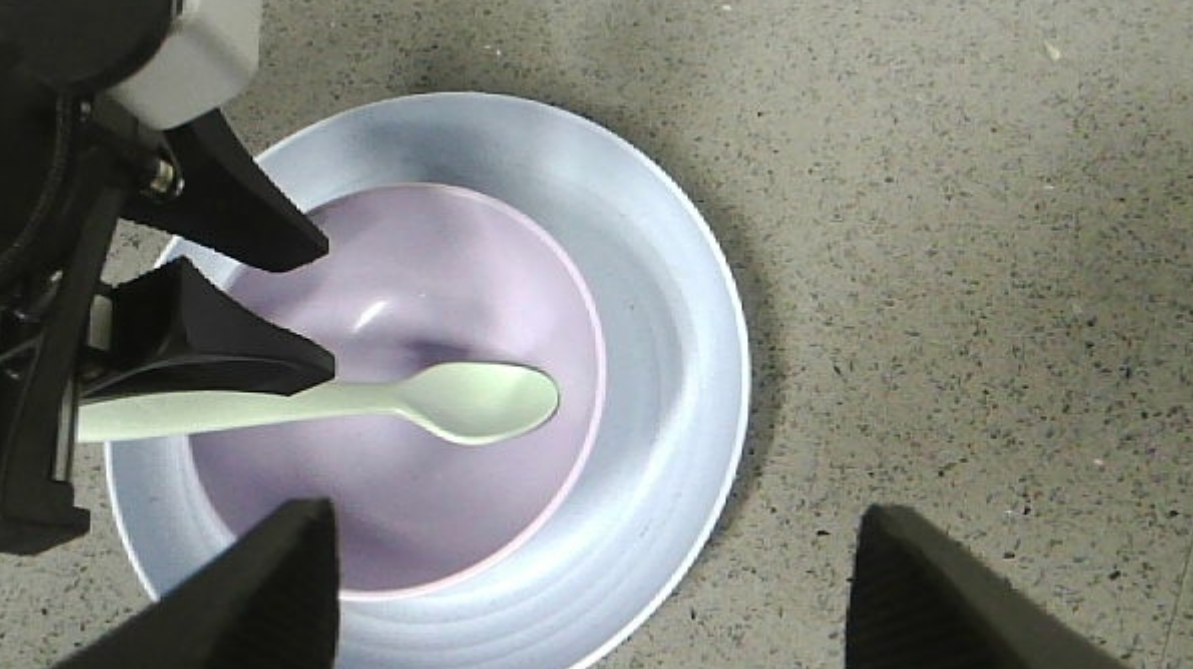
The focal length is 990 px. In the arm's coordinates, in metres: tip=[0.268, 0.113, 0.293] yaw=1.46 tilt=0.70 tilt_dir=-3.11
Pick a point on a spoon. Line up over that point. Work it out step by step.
Spoon: at (474, 403)
Where the gripper would land: (663, 625)
Offset right in the image ≈ -0.062 m
Offset up in the image ≈ 0.071 m
Image right, in the arm's axes = (cos(yaw), sin(yaw)) = (cos(1.46), sin(1.46)) = (0.111, 0.994)
Image up, in the arm's axes = (-sin(yaw), cos(yaw)) = (-0.994, 0.111)
Move = offset right × image right + offset up × image up = -0.062 × (0.111, 0.994) + 0.071 × (-0.994, 0.111) = (-0.077, -0.054) m
Target = tip + move = (0.268, 0.113) + (-0.077, -0.054) = (0.191, 0.059) m
Length of the move = √((-0.077)² + (-0.054)²) = 0.094 m
Lined up already (within 0.02 m)? 0.094 ≥ 0.02, so no
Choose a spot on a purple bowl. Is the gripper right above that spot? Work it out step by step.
Purple bowl: at (438, 273)
Where the gripper would land: (663, 625)
Offset right in the image ≈ -0.079 m
Offset up in the image ≈ 0.120 m
Image right, in the arm's axes = (cos(yaw), sin(yaw)) = (cos(1.46), sin(1.46)) = (0.111, 0.994)
Image up, in the arm's axes = (-sin(yaw), cos(yaw)) = (-0.994, 0.111)
Move = offset right × image right + offset up × image up = -0.079 × (0.111, 0.994) + 0.120 × (-0.994, 0.111) = (-0.128, -0.065) m
Target = tip + move = (0.268, 0.113) + (-0.128, -0.065) = (0.140, 0.048) m
Length of the move = √((-0.128)² + (-0.065)²) = 0.144 m
Lined up (within 0.02 m)? 0.144 ≥ 0.02, so no
